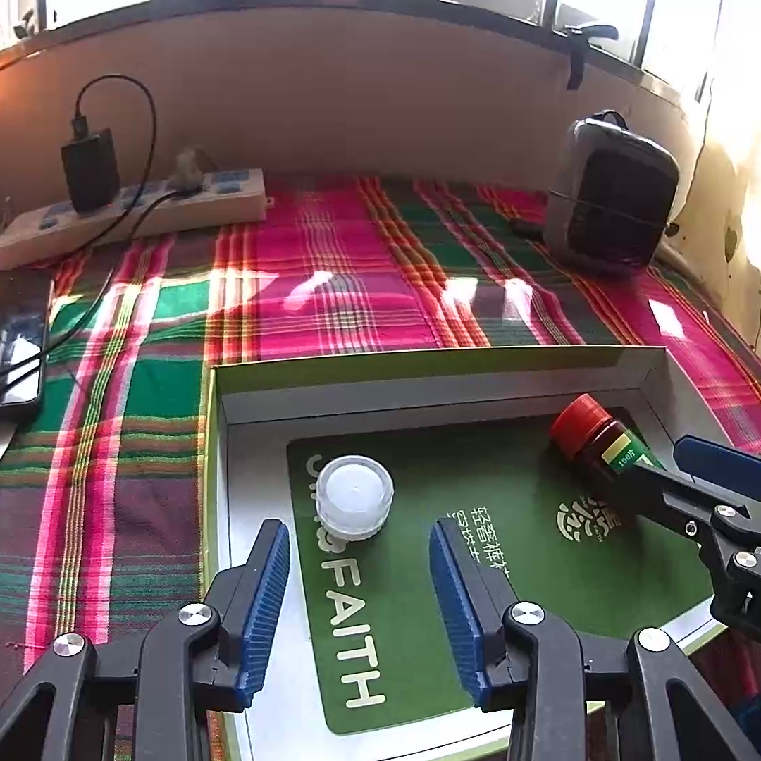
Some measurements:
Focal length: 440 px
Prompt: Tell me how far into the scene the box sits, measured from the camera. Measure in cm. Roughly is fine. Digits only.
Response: 18

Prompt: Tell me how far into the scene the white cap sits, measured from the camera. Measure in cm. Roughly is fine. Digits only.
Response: 15

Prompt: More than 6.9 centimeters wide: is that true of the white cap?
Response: no

